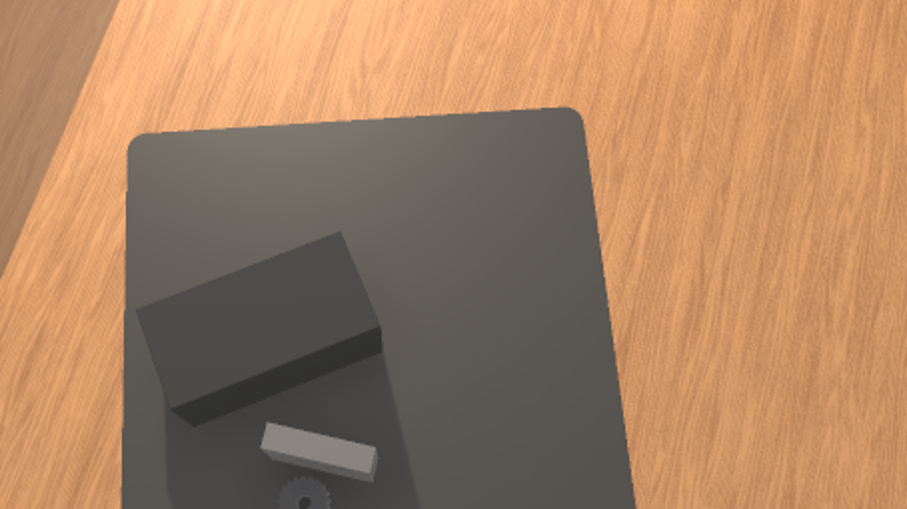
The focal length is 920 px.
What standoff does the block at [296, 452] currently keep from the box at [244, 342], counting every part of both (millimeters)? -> 34 mm
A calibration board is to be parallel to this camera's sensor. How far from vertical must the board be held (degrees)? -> 70 deg
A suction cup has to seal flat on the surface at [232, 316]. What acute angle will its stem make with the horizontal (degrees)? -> 90 deg
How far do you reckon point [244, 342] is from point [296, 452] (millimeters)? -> 94 mm
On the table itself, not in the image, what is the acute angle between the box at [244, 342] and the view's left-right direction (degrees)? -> 23 deg
